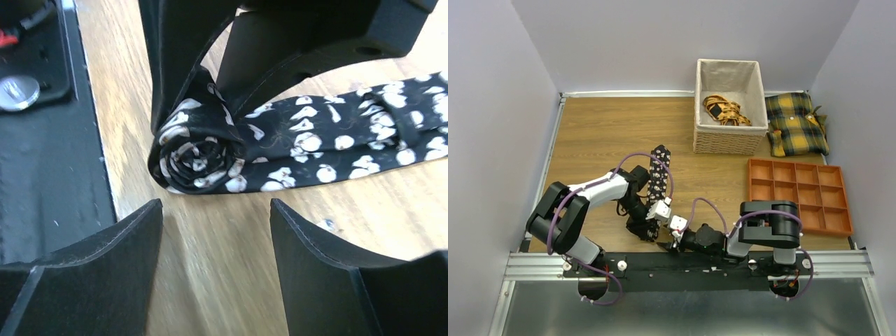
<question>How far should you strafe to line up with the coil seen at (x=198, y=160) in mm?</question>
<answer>Left 8 mm</answer>
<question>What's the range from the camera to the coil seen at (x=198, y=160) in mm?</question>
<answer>142 mm</answer>
